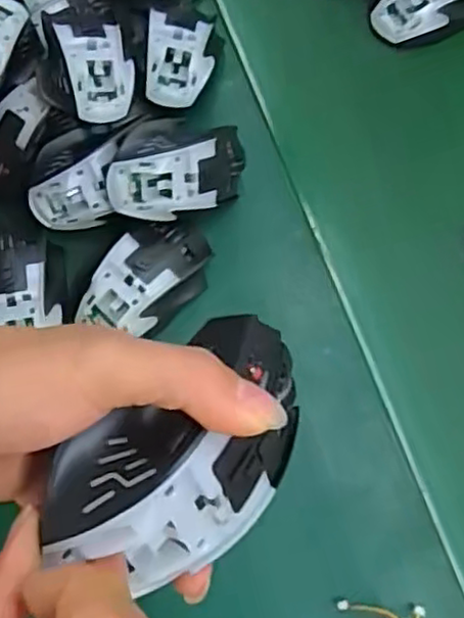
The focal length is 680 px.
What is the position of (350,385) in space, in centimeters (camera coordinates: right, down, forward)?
(8.2, 5.1, 52.0)

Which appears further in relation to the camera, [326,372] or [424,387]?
[424,387]

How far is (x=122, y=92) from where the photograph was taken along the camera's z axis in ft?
1.611

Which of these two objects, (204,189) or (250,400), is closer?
(250,400)

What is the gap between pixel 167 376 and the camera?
21.9cm

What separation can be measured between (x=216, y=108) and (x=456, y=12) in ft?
0.751

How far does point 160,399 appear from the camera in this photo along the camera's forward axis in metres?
0.222

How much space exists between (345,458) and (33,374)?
33.4cm

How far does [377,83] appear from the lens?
27.15 inches

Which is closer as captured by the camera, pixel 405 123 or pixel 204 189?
pixel 204 189

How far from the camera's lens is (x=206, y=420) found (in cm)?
22.6

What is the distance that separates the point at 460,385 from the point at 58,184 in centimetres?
52.2

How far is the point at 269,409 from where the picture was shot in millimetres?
231

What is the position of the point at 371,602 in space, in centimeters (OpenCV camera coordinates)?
(8.5, 18.3, 49.0)

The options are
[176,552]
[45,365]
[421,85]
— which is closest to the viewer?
[45,365]

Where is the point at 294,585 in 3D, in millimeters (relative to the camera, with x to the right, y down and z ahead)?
(38, 177, 493)

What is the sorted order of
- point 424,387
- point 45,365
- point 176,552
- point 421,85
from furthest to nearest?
point 424,387 > point 421,85 > point 176,552 > point 45,365

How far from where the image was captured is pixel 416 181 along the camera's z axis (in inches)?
29.81

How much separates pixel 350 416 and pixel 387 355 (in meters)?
0.341

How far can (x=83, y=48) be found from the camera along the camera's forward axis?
1.573 feet

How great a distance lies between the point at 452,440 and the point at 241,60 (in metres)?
0.477

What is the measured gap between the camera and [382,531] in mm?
498

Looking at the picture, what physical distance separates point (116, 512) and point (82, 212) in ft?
1.059
